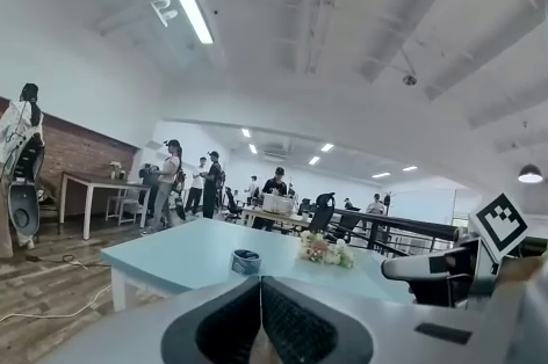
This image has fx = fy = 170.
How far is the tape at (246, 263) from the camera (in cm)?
46.9
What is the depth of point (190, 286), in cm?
34.2
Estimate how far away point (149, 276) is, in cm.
34.7
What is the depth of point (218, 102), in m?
3.064
